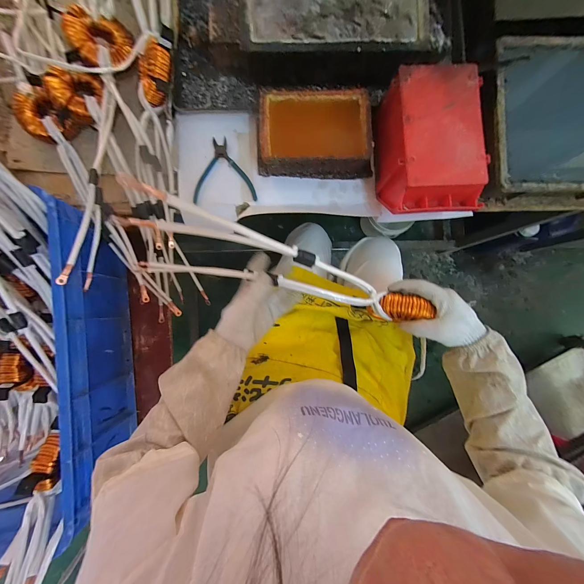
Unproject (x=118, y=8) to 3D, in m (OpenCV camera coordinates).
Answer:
(-0.373, -0.610, 0.545)

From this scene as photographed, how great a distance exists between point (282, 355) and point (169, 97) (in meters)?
0.53

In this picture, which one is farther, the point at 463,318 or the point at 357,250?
the point at 357,250

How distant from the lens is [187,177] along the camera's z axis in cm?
52.0

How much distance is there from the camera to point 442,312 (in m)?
0.37

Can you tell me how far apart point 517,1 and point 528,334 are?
1356 mm

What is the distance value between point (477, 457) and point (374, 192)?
0.49 m

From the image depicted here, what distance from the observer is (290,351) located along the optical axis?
0.46m

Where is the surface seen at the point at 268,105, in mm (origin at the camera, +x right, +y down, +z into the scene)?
(-43, -345, 469)

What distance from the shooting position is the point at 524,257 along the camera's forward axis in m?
1.31

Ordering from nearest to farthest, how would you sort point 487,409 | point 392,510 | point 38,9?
1. point 392,510
2. point 487,409
3. point 38,9

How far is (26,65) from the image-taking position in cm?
50.9

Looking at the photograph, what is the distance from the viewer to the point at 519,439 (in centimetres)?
33.8

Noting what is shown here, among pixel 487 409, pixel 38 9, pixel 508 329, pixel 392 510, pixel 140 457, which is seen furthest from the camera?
pixel 508 329

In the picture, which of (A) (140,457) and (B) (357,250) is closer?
(A) (140,457)

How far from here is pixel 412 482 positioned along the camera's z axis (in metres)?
0.23

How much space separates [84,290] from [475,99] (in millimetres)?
768

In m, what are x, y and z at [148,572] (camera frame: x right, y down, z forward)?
(-0.084, 0.165, 0.149)

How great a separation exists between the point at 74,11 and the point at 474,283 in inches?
64.60

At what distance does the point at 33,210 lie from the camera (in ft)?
1.46

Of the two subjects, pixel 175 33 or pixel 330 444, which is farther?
pixel 175 33

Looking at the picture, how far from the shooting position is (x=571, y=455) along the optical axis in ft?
2.84

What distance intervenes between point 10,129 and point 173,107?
0.37 metres
